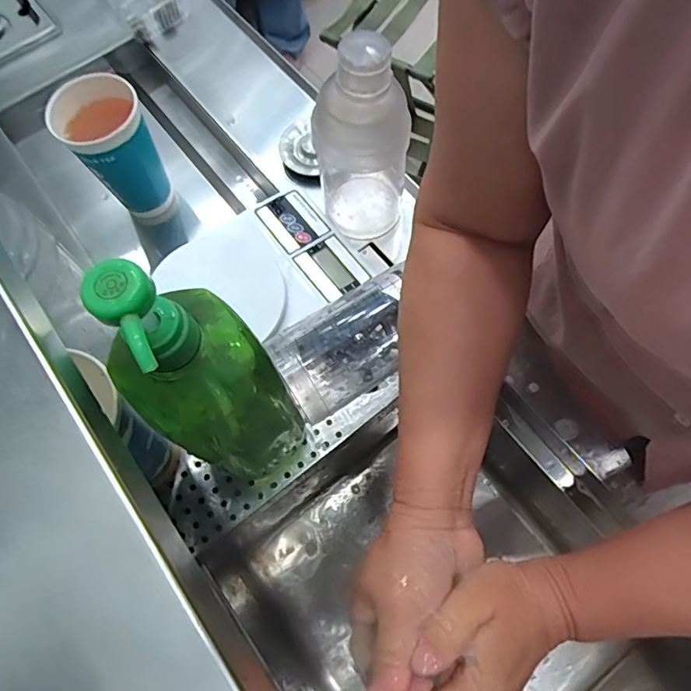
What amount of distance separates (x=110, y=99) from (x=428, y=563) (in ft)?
1.739

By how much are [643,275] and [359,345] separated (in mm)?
311

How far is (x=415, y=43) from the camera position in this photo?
3.877 feet

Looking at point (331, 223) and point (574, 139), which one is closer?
point (574, 139)

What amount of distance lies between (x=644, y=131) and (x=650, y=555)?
226 millimetres

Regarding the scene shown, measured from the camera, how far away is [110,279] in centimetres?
22.0

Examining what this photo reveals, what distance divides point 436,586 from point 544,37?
27.8cm

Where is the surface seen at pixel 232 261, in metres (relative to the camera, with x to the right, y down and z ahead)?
(-0.115, -0.085, 0.518)

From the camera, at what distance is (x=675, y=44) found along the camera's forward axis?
170mm

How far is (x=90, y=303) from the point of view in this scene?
0.217 meters

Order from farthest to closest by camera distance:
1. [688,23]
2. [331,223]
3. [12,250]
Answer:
[331,223] > [12,250] > [688,23]

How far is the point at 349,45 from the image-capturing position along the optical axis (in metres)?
0.393

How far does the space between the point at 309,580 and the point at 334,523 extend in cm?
7.1

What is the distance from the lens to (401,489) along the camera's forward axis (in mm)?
327

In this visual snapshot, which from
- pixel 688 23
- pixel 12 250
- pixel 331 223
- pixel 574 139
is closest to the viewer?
pixel 688 23

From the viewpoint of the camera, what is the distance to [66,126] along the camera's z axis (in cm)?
50.9

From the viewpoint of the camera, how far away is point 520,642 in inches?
11.23

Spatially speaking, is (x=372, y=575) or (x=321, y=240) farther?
(x=321, y=240)

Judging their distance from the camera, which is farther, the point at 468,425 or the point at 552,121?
the point at 468,425

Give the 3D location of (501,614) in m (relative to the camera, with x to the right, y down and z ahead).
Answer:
(0.088, 0.152, 0.289)

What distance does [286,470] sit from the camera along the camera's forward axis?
0.470 meters

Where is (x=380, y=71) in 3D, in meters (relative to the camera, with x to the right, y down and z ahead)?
(0.027, -0.210, 0.391)

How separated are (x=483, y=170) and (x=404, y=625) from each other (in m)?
0.254
